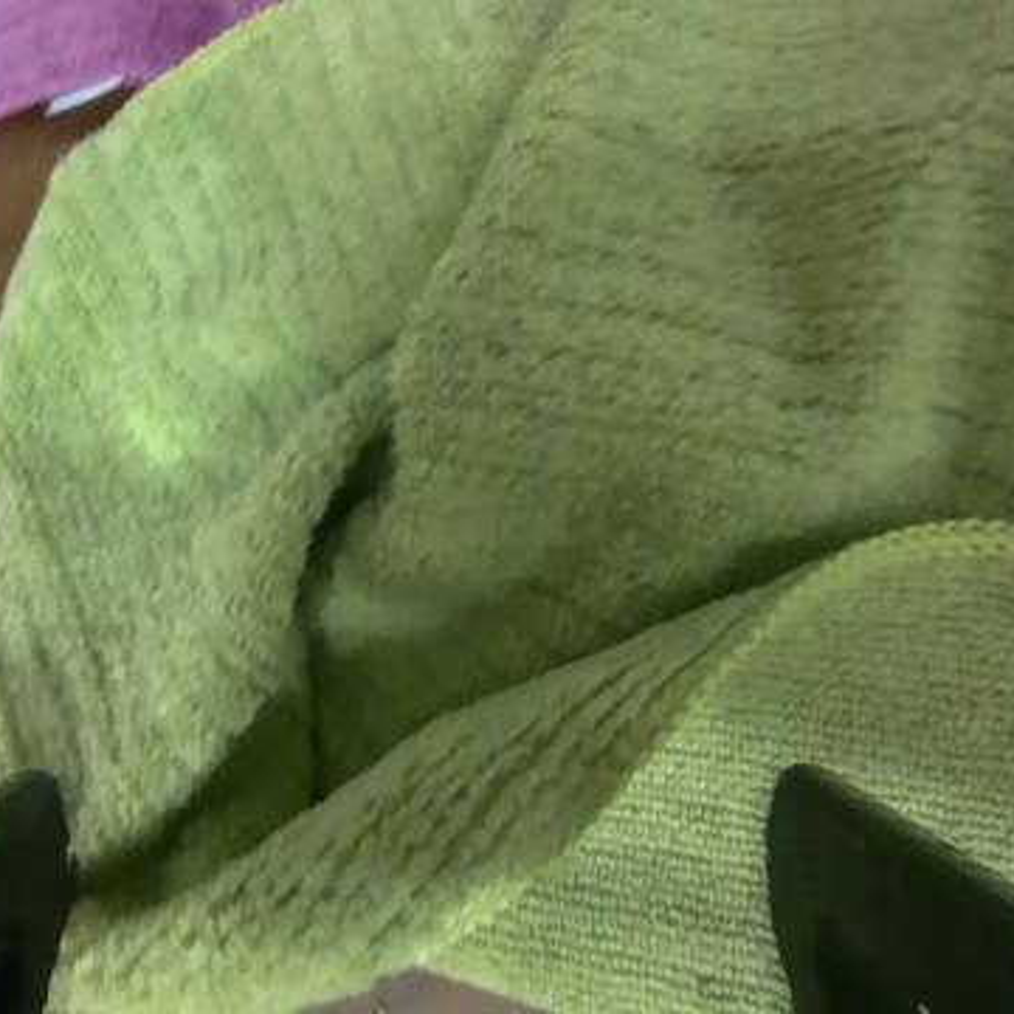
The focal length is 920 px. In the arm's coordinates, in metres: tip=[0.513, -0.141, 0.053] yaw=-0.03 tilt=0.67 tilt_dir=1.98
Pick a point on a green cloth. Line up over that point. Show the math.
Green cloth: pixel (635, 426)
Spot straight below the gripper: (523, 774)
Error right in the picture ≈ 0.023 m
Error up in the picture ≈ 0.050 m
Picture right, in the arm's axes = (cos(yaw), sin(yaw)) = (cos(-0.03), sin(-0.03)) = (1.000, -0.030)
Picture up, in the arm's axes = (-sin(yaw), cos(yaw)) = (0.030, 1.000)
Move = error right × picture right + error up × picture up = 0.023 × (1.000, -0.030) + 0.050 × (0.030, 1.000) = (0.025, 0.049) m
New position = tip + move = (0.513, -0.141) + (0.025, 0.049) = (0.538, -0.092) m
Length of the move = √(0.025² + 0.049²) = 0.055 m
Lined up before the move (within 0.02 m)? 0.055 ≥ 0.02, so no
